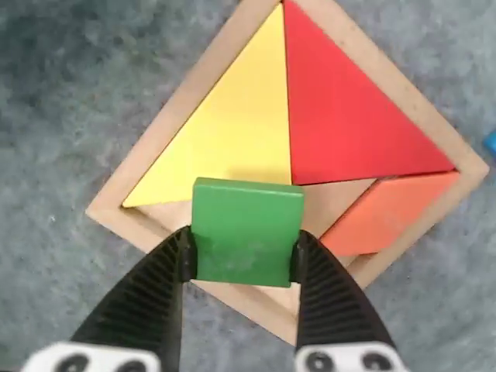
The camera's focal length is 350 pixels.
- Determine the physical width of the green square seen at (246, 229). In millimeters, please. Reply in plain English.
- The span of the green square seen at (246, 229) from edge to edge is 38 mm.
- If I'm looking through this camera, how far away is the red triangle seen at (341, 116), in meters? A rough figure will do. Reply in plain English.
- From where the picture was taken, the red triangle seen at (341, 116) is about 0.15 m away.
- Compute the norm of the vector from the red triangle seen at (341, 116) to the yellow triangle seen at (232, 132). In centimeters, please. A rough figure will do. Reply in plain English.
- Between the red triangle seen at (341, 116) and the yellow triangle seen at (232, 132), the distance is 5 cm.
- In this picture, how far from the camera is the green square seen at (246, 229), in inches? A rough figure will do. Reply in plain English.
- From the viewpoint of this photo, the green square seen at (246, 229) is 5 in away.
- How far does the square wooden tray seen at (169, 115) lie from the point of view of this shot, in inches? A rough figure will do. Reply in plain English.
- The distance from the camera to the square wooden tray seen at (169, 115) is 6 in.
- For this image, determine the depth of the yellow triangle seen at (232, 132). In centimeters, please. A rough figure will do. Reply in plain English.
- Looking through the camera, the yellow triangle seen at (232, 132) is about 15 cm away.
